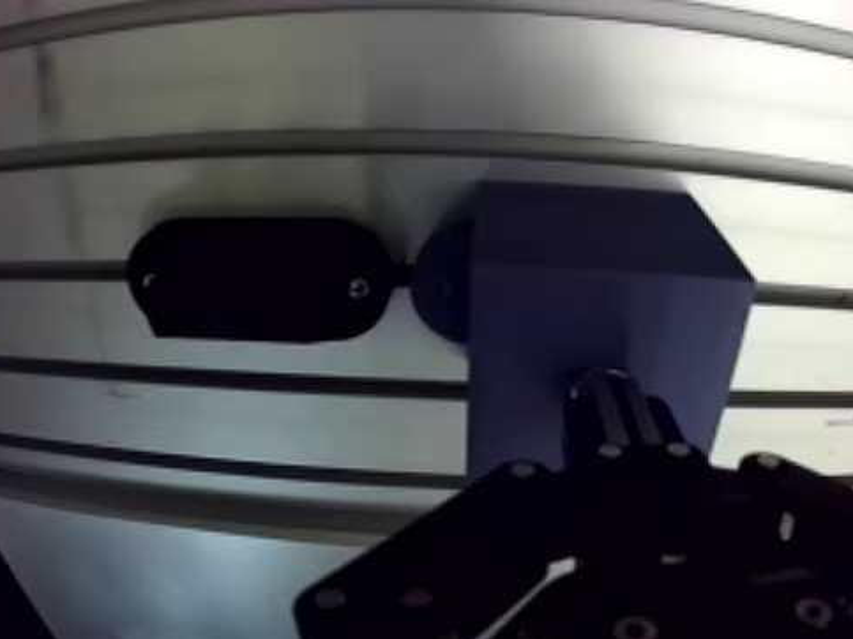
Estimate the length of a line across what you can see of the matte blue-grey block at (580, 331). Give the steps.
Real span: about 7.3 cm
Opposite edges: (470, 329), (742, 334)
Span in pixels = sqrt((742 - 470)^2 + (334 - 329)^2) = 272 px
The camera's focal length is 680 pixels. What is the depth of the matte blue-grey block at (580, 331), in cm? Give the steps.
Distance = focal length * real span / span in pixels = 680 * 7.3 / 272 = 18.2 cm
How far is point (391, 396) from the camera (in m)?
0.273
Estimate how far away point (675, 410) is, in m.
0.189
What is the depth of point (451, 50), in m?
0.203
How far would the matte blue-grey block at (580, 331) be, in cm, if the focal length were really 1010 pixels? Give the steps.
Distance = focal length * real span / span in pixels = 1010 * 7.3 / 272 = 27.1 cm
